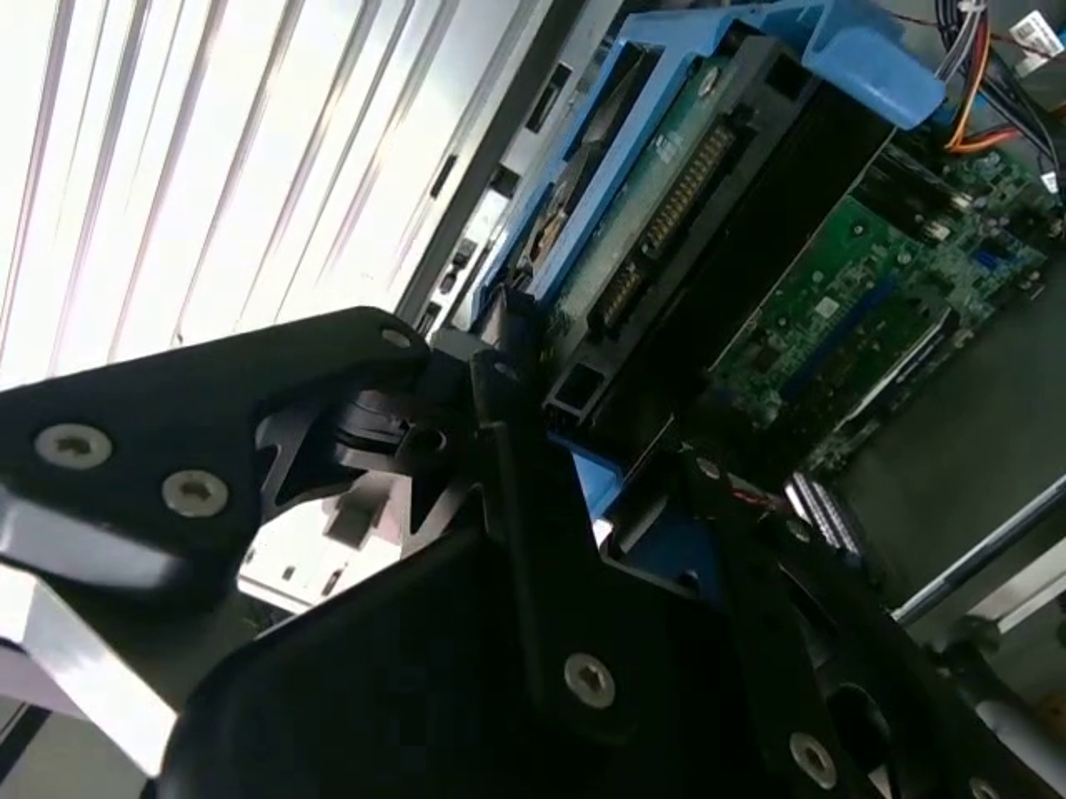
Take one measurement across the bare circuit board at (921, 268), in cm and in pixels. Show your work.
Physical size ≈ 22.0 cm
Opposite edges: (782, 440), (1010, 160)
Apparent size = √((1010 − 782)² + (440 − 160)²) = 361 px
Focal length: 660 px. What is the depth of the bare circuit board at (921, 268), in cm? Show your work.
Distance = focal length × physical size / apparent size = 660 × 22.0 / 361 = 40.2 cm
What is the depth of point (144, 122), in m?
0.426
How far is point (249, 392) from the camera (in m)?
0.083
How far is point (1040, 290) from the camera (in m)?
0.422
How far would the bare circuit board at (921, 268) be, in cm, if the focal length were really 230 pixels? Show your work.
Distance = focal length × physical size / apparent size = 230 × 22.0 / 361 = 14.0 cm
